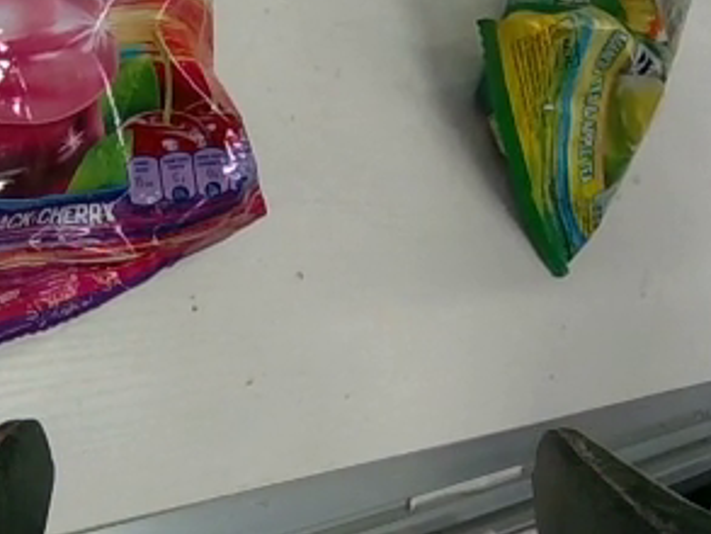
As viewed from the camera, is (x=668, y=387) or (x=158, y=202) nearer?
(x=158, y=202)

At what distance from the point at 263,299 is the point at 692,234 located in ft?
0.908

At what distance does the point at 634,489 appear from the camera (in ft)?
0.364

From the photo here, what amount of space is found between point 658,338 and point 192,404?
27.9 centimetres

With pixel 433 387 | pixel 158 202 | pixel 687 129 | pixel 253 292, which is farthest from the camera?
pixel 687 129

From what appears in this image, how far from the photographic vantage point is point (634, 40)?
0.319 meters

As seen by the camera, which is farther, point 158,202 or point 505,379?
point 505,379

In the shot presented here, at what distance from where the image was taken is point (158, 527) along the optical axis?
285 mm

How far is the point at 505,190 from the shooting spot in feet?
1.240

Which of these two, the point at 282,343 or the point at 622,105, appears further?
the point at 622,105

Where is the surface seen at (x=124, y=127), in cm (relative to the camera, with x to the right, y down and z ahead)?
(-5.6, -3.4, 23.2)

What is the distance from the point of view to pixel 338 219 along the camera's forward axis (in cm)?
31.7

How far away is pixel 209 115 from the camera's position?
237 millimetres

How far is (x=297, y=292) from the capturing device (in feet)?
1.012

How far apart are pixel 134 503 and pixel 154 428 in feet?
0.075

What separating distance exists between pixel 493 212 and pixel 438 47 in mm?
70

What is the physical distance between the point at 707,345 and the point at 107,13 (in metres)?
0.399

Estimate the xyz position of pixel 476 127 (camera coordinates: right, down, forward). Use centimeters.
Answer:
(4.5, -5.1, 36.2)

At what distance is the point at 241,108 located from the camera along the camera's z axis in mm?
286

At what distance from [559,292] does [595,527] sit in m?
0.304

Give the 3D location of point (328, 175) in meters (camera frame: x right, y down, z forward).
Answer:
(-0.009, -0.029, 0.313)

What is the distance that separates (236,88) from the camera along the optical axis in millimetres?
284

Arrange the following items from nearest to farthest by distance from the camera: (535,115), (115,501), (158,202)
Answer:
1. (158,202)
2. (115,501)
3. (535,115)
